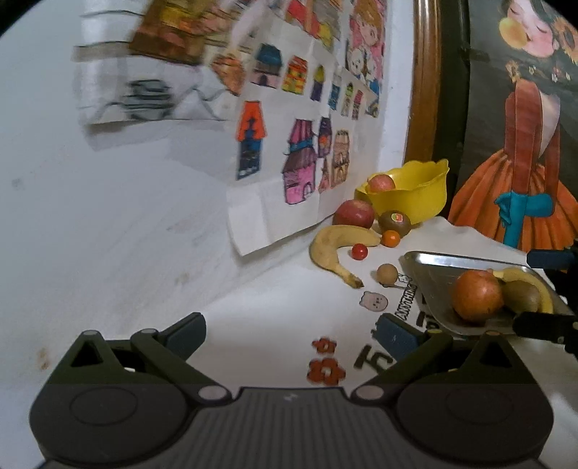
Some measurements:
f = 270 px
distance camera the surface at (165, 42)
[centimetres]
approx. 13.2 centimetres
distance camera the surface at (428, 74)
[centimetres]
approx. 54.2 centimetres
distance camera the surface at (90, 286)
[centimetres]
approx. 15.0 centimetres
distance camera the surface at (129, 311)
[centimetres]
approx. 18.5 centimetres
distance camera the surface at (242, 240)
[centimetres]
approx. 26.6 centimetres
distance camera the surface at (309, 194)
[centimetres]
approx. 37.4 centimetres
